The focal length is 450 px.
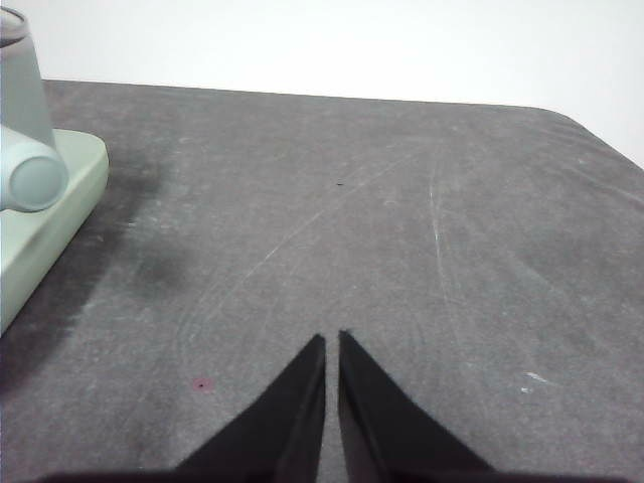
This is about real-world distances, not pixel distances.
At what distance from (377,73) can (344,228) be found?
1.218 ft

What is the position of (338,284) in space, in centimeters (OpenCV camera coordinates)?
(0.6, 3.2, 32.6)

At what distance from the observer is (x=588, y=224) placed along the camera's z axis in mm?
430

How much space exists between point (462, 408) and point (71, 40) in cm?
67.4

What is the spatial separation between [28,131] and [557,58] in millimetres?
677

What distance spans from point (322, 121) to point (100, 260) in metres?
0.363

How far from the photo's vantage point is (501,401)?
25.4cm

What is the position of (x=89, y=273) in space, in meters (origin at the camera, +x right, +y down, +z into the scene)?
(-0.164, 0.023, 0.311)

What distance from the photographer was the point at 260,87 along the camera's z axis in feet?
2.200

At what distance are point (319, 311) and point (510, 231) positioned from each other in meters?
0.206

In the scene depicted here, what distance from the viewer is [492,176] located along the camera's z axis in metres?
0.501

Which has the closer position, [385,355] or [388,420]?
[388,420]

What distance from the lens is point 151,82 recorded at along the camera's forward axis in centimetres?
65.8

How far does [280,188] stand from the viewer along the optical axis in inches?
17.16

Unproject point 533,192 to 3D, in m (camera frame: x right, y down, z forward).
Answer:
(0.214, -0.050, 0.479)

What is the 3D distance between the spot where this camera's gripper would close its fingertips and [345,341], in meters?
0.008

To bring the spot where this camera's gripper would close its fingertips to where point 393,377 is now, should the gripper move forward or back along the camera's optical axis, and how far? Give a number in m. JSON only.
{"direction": "forward", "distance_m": 0.138}

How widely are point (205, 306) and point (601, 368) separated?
9.87 inches

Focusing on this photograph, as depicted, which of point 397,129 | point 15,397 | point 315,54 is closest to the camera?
point 15,397

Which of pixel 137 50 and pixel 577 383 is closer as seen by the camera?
pixel 577 383

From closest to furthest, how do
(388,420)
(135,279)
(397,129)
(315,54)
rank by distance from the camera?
1. (388,420)
2. (135,279)
3. (397,129)
4. (315,54)

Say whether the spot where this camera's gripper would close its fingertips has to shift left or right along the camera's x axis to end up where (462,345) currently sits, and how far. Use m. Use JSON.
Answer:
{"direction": "right", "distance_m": 0.082}

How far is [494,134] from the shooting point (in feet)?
2.028

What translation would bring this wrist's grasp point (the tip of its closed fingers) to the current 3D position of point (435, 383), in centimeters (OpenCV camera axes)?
(5.9, 5.3, 13.7)

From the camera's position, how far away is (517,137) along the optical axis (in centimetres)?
61.9

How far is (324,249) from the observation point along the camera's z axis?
14.21 inches

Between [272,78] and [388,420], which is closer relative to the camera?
[388,420]
